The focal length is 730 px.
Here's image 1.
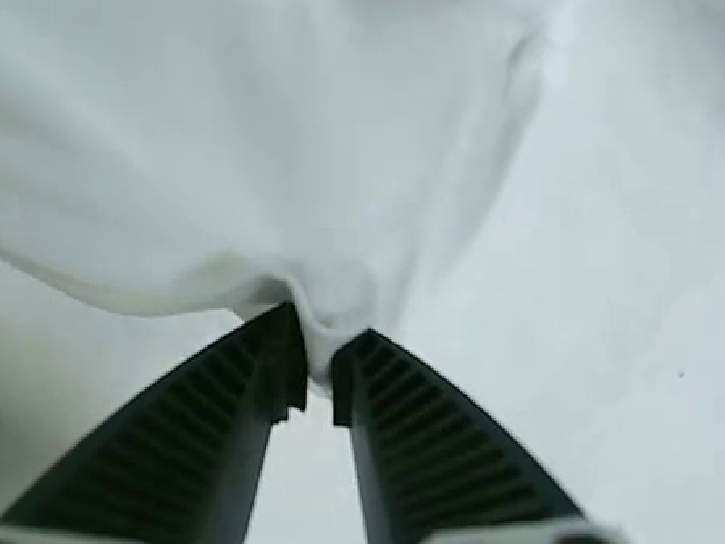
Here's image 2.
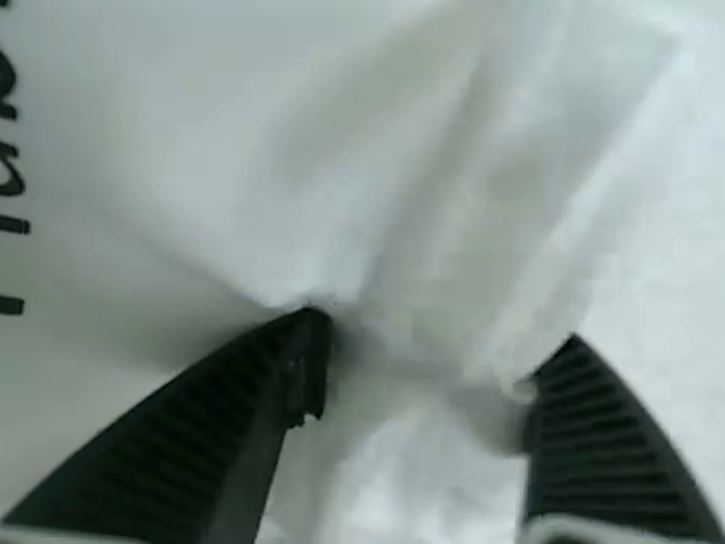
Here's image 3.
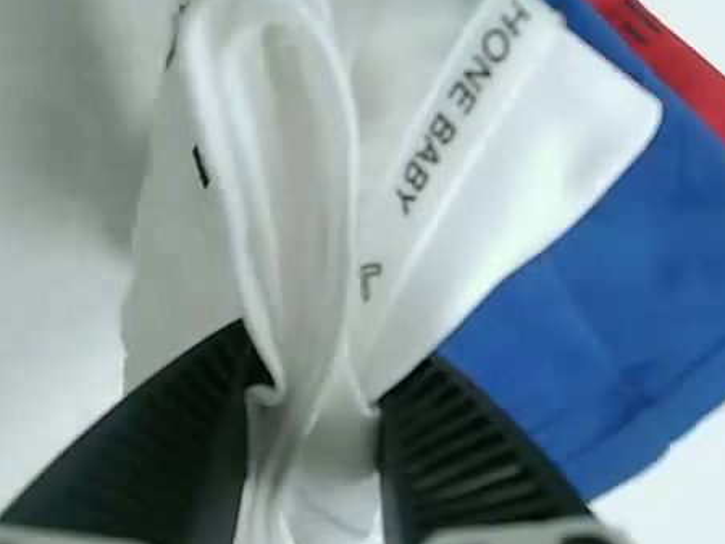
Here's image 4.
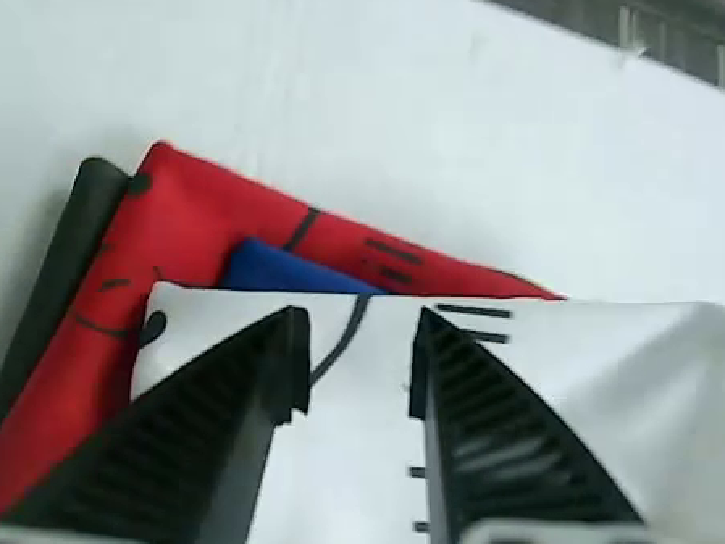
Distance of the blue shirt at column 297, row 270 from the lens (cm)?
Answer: 21.1 centimeters.
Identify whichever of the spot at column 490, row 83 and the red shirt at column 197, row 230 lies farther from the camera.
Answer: The spot at column 490, row 83.
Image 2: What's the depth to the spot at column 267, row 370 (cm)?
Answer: 11.1 centimeters.
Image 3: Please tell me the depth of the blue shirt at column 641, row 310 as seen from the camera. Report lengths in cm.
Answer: 28.4 centimeters.
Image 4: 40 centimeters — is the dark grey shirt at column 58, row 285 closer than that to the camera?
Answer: Yep.
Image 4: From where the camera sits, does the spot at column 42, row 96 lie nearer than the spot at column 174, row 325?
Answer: Nope.
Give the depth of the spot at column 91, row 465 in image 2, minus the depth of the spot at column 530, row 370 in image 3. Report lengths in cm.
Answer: -18.6 centimeters.
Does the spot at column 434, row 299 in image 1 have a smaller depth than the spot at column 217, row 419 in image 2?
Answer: Nope.
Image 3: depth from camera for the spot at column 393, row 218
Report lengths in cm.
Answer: 11.9 centimeters.
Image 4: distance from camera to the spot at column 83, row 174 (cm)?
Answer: 21.8 centimeters.
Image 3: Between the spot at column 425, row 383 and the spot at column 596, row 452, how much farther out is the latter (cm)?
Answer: 18.0 centimeters.
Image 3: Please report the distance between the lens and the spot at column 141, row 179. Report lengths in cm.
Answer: 26.2 centimeters.
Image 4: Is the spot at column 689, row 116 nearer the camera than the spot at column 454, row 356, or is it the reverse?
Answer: The spot at column 454, row 356.
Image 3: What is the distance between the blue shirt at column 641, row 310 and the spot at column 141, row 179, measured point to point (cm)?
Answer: 19.5 centimeters.
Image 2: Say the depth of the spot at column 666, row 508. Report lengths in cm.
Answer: 8.9 centimeters.
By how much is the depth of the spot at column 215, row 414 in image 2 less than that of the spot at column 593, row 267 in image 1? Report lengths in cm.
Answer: 7.2 centimeters.
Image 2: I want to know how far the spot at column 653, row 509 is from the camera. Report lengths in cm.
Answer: 8.9 centimeters.
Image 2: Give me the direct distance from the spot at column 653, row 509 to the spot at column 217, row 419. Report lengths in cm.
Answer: 5.6 centimeters.
